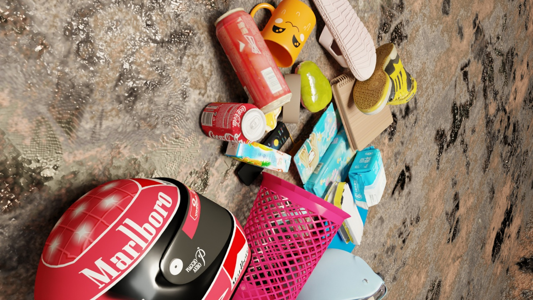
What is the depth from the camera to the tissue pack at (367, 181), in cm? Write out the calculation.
Edge pixels: (362, 150), (374, 205)
Physical size across the line of sight: about 13.0 cm
Size in pixels = sqrt((374 - 362)^2 + (205 - 150)^2) = 56 px
Focal length: about 380 px
Depth = focal length * physical size / size in pixels = 380 * 13.0 / 56 = 88.2 cm
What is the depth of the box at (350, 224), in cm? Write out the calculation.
Edge pixels: (333, 183), (357, 244)
Physical size across the line of sight: about 15.2 cm
Size in pixels = sqrt((357 - 333)^2 + (244 - 183)^2) = 66 px
Depth = focal length * physical size / size in pixels = 380 * 15.2 / 66 = 87.5 cm
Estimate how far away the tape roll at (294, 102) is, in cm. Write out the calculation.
Edge pixels: (293, 73), (290, 123)
Physical size across the line of sight: about 9.5 cm
Size in pixels = sqrt((293 - 290)^2 + (123 - 73)^2) = 50 px
Depth = focal length * physical size / size in pixels = 380 * 9.5 / 50 = 72.2 cm
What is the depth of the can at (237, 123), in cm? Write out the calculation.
Edge pixels: (200, 122), (266, 125)
Physical size across the line of sight: about 10.8 cm
Size in pixels = sqrt((266 - 200)^2 + (125 - 122)^2) = 66 px
Depth = focal length * physical size / size in pixels = 380 * 10.8 / 66 = 62.2 cm
